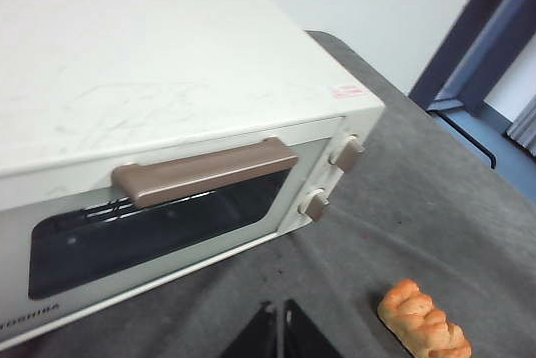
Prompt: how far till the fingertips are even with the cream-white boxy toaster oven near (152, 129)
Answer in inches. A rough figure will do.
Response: 7 inches from the fingertips.

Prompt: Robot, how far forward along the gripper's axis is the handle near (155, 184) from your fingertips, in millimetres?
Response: 144 millimetres more.

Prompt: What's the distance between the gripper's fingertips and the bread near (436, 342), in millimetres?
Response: My estimate: 399 millimetres.

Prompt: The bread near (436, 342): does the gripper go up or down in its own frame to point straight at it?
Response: Go down.

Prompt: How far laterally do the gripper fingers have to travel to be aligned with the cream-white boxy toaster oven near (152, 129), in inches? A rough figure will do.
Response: Looks like 3 inches to the left.

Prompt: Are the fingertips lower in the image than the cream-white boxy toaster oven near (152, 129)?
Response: Yes.

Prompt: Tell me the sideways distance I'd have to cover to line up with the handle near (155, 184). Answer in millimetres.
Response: My estimate is 73 millimetres to the left.

